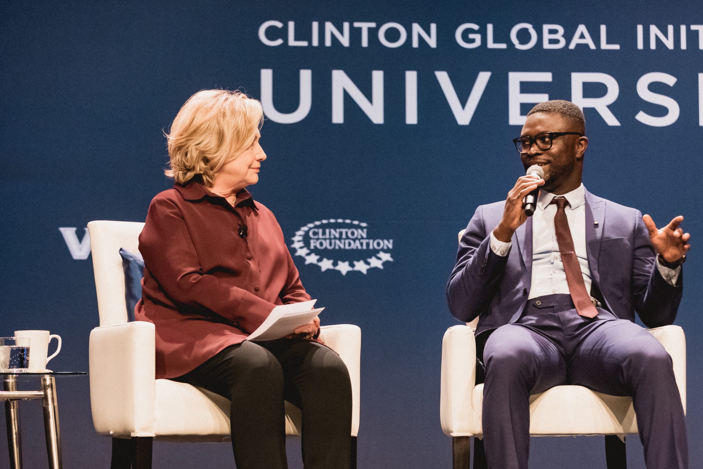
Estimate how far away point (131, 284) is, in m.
5.223
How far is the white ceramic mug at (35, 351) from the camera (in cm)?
496.1
